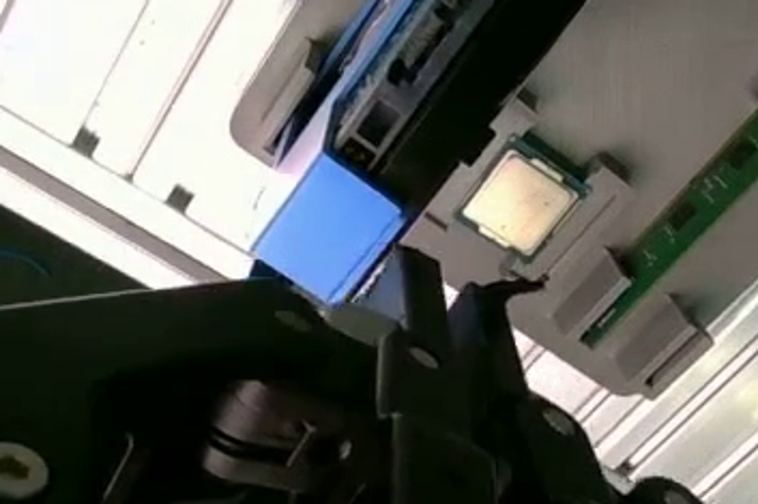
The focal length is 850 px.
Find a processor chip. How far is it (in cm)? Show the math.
Position in the image: (522, 198)
Edges: (491, 241), (548, 166)
Size in pixels = sqrt((548 - 491)**2 + (241 - 166)**2) = 94 px
Actual size ~ 3.4 cm
Distance from the camera = focal length * actual size / size in pixels = 850 * 3.4 / 94 = 30.7 cm
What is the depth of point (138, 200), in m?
0.332
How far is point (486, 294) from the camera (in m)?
0.156
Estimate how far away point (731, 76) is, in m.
0.302
